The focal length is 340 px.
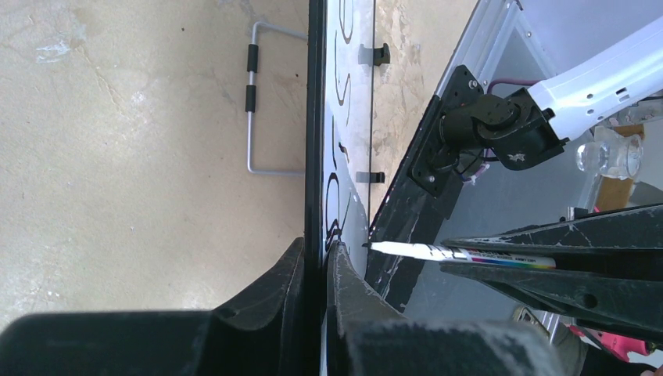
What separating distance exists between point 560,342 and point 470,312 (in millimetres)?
438

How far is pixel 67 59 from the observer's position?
26.1 centimetres

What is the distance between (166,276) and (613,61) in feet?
1.596

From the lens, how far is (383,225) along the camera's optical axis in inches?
17.59

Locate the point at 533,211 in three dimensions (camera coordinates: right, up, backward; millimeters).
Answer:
(386, -41, -655)

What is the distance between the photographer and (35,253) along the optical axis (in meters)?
0.257

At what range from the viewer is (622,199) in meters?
0.929

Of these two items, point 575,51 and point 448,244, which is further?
point 575,51

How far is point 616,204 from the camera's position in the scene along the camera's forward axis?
36.26 inches

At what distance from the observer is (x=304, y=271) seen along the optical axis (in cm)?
10.7

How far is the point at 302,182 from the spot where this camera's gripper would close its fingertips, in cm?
23.5

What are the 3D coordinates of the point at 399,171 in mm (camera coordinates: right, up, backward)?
(85, 27, -458)

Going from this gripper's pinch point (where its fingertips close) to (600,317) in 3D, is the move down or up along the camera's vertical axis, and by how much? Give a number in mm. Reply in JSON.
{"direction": "down", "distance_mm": 45}

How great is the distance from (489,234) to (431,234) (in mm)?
145

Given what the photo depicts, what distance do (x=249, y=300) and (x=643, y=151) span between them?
3.466 ft

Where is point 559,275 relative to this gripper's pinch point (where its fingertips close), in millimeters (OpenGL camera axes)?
(131, -22, -35)

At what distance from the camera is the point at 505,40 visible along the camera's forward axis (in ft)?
1.871

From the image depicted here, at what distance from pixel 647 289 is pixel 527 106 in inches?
10.66

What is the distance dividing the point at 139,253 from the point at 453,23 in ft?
1.687

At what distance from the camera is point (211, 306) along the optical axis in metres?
0.332

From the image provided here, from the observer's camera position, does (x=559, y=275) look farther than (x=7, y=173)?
No

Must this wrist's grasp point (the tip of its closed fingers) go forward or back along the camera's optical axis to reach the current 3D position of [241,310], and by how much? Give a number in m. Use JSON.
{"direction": "back", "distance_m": 0.075}

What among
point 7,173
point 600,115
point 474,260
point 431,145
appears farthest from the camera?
point 431,145

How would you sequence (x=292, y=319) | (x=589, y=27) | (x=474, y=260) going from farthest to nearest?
1. (x=589, y=27)
2. (x=474, y=260)
3. (x=292, y=319)

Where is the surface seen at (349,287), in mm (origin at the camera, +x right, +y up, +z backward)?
(3, -26, -91)

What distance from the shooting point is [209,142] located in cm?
32.3

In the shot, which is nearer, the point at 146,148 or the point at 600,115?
the point at 146,148
